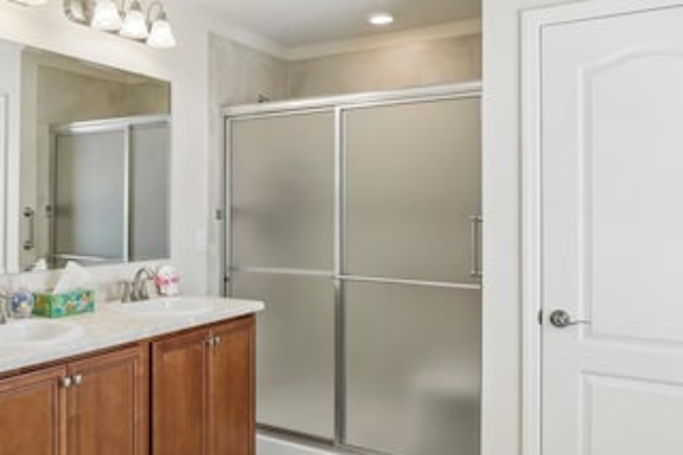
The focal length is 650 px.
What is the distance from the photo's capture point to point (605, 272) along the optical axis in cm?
262

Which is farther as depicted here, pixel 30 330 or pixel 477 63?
pixel 477 63

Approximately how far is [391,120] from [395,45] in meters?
1.02

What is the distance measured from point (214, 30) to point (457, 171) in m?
1.57

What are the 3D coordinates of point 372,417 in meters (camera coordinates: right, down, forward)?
(0.13, 0.98, 3.45)

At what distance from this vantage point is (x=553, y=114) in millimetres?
2662

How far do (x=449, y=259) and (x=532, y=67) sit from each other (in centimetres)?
98

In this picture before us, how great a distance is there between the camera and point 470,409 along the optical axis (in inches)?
127

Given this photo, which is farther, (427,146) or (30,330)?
(427,146)

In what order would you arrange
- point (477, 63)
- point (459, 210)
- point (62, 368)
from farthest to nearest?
point (477, 63) → point (459, 210) → point (62, 368)

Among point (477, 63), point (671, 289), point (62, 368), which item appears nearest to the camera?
point (62, 368)

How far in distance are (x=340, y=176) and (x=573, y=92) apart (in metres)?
1.24

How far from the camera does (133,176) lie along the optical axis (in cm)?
301

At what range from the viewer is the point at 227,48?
373 centimetres

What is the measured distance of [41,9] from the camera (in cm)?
249

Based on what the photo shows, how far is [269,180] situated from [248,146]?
0.24 meters

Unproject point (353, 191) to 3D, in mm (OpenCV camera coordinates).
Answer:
(39, -193, 3461)

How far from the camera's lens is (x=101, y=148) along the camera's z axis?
284 centimetres

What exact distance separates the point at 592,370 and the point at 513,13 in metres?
1.40

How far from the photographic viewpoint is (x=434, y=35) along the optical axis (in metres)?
4.06

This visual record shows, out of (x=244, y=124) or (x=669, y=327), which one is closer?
(x=669, y=327)

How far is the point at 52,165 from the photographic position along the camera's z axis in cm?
258

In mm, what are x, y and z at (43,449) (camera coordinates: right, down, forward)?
(-923, 690, 1883)
